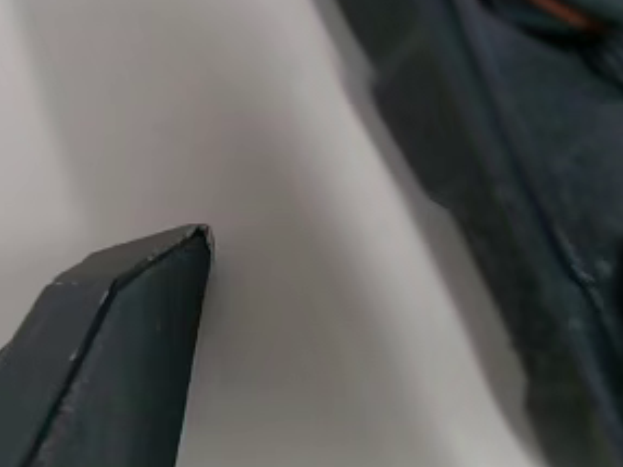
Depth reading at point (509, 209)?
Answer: 0.092 m
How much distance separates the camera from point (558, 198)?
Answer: 0.094 m
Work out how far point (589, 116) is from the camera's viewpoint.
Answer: 0.100 m
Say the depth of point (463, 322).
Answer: 0.112 m
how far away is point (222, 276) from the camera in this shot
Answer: 0.106 m
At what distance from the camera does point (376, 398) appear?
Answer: 0.106 m
